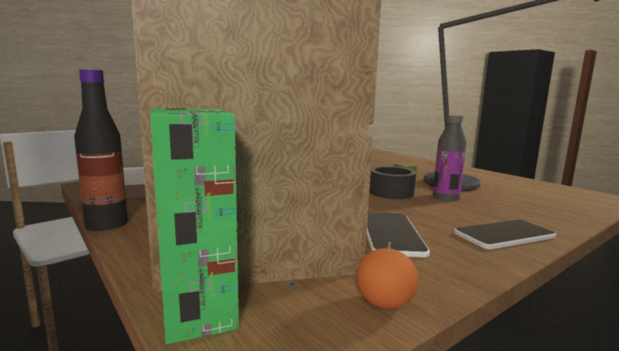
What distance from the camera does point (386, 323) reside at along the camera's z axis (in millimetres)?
361

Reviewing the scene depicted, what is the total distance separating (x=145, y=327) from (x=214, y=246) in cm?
10.7

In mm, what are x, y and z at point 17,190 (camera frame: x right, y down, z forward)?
(-1185, 61, 1552)

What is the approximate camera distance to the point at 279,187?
409 mm

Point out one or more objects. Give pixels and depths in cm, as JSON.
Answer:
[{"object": "phone", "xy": [504, 234], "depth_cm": 57.2}, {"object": "bottle", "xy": [99, 158], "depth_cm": 54.4}]

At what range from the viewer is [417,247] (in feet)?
1.693

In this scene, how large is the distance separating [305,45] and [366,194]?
181 mm

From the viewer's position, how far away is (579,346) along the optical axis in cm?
164.6

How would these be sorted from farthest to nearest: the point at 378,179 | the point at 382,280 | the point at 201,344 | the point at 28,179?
the point at 28,179 > the point at 378,179 > the point at 382,280 > the point at 201,344

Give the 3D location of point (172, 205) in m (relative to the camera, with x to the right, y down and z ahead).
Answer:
(-0.108, 0.024, 0.300)

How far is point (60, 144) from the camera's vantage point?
1.638 m

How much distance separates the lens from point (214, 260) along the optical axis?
0.323 meters

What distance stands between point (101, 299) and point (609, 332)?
2.425 meters

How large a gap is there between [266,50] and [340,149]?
127 millimetres

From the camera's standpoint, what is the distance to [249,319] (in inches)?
14.26

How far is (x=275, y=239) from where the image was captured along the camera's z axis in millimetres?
422

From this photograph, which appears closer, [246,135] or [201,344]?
[201,344]

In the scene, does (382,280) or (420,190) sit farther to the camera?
(420,190)
